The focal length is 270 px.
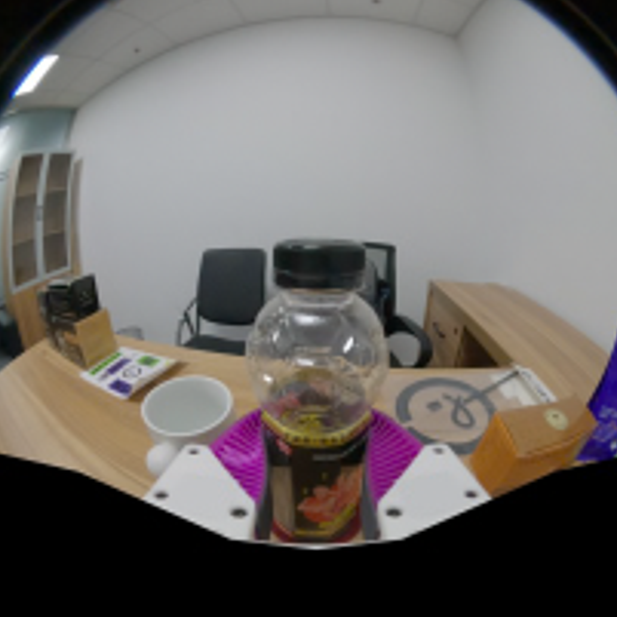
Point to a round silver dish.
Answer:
[446, 412]

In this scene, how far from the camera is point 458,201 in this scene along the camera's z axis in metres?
1.253

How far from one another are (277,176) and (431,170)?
85.7 centimetres

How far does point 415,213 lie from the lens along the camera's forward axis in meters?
1.311

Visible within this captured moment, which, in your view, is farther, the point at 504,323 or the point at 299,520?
the point at 504,323

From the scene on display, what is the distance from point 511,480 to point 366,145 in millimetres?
1512

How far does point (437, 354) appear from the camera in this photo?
97.0 centimetres

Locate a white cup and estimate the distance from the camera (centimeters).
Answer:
(185, 406), 24.9 centimeters

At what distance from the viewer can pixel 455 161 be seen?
1184mm

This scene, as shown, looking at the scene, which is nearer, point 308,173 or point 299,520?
point 299,520

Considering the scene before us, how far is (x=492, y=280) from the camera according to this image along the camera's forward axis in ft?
4.090

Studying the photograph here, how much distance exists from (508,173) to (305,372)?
1.519 m

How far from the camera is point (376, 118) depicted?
1175 mm

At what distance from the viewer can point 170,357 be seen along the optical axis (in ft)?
1.497

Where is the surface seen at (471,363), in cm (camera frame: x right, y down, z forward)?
(53.3, 18.4, 75.2)

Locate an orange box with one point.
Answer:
(532, 437)

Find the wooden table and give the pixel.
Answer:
(65, 419)

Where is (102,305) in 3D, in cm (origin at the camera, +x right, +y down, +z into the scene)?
(-173.4, -2.0, 175.1)

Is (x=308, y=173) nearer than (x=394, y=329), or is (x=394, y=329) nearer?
(x=394, y=329)

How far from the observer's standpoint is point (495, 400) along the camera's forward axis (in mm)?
320

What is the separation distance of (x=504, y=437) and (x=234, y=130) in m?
1.726

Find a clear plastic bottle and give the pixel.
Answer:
(317, 379)
